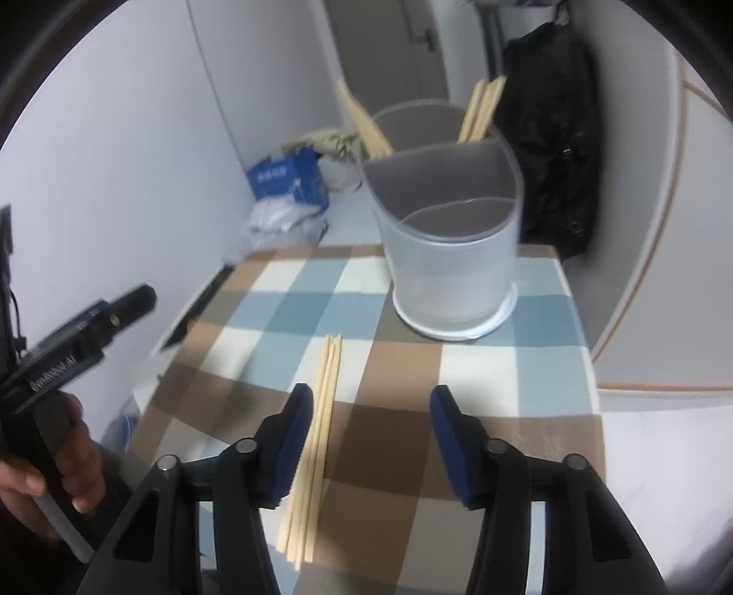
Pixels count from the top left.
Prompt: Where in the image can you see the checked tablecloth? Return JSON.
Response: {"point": [541, 321]}

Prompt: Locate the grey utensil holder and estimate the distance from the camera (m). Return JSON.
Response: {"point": [449, 256], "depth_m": 0.169}

